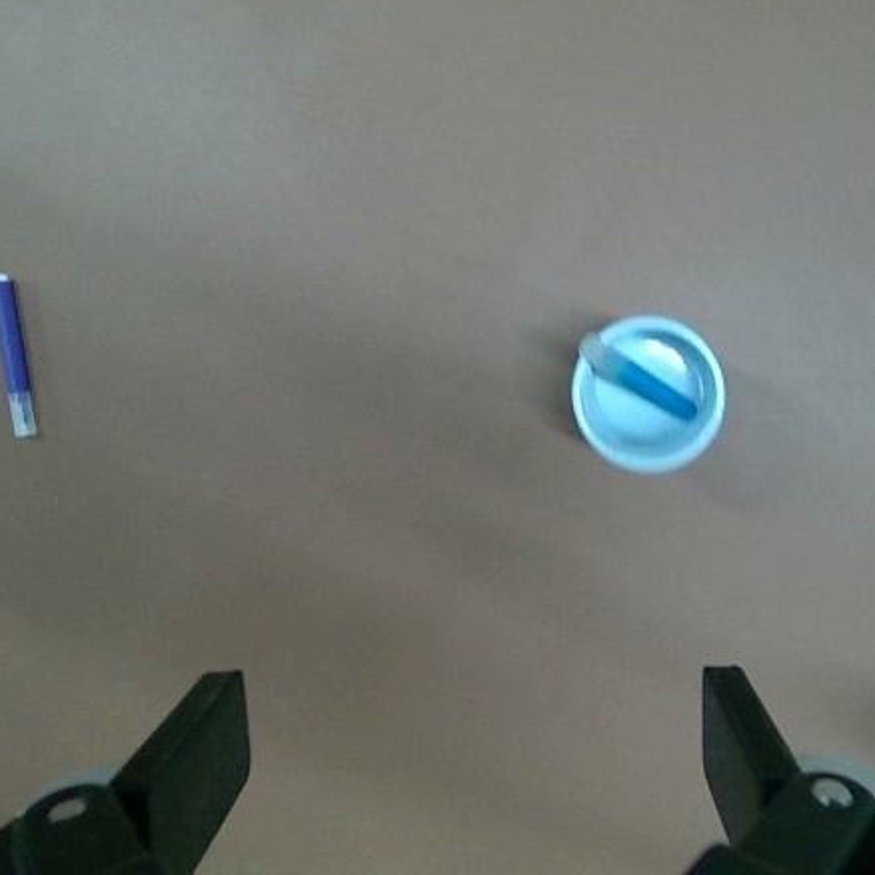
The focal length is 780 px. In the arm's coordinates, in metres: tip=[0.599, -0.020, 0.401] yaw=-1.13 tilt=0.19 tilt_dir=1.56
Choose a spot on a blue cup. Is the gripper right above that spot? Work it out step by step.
Blue cup: pixel (618, 442)
Spot straight below the gripper: (600, 460)
Gap right in the image ≈ 0.015 m
Gap up in the image ≈ 0.018 m
Image right, in the arm's axes = (cos(yaw), sin(yaw)) = (cos(-1.13), sin(-1.13)) = (0.427, -0.904)
Image up, in the arm's axes = (-sin(yaw), cos(yaw)) = (0.904, 0.427)
Move = gap right × image right + gap up × image up = 0.015 × (0.427, -0.904) + 0.018 × (0.904, 0.427) = (0.023, -0.006) m
Goal = tip + move = (0.599, -0.020) + (0.023, -0.006) = (0.622, -0.026) m
Length of the move = √(0.023² + (-0.006)²) = 0.024 m
Lined up (within 0.02 m)? 0.024 ≥ 0.02, so no
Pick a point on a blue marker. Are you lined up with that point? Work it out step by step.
Blue marker: pixel (648, 382)
Spot straight below the gripper: (600, 460)
Gap right in the image ≈ 0.035 m
Gap up in the image ≈ 0.058 m
Image right, in the arm's axes = (cos(yaw), sin(yaw)) = (cos(-1.13), sin(-1.13)) = (0.427, -0.904)
Image up, in the arm's axes = (-sin(yaw), cos(yaw)) = (0.904, 0.427)
Move = gap right × image right + gap up × image up = 0.035 × (0.427, -0.904) + 0.058 × (0.904, 0.427) = (0.067, -0.007) m
Goal = tip + move = (0.599, -0.020) + (0.067, -0.007) = (0.666, -0.027) m
Length of the move = √(0.067² + (-0.007)²) = 0.067 m
Lined up (within 0.02 m)? 0.067 ≥ 0.02, so no
